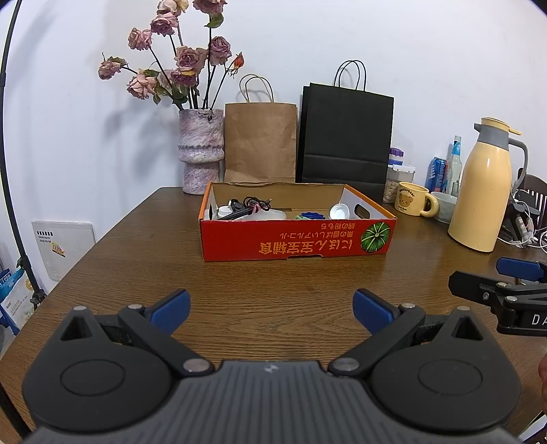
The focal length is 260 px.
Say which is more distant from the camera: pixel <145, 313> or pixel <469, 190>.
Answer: Pixel <469, 190> sits farther back.
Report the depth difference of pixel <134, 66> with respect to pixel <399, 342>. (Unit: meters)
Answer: By about 0.550 m.
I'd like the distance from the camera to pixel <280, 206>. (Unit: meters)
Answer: 0.609 m, roughly.
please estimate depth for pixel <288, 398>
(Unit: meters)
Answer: The camera is 0.047 m from pixel <288, 398>.
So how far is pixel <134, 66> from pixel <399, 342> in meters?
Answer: They're about 0.929 m apart.
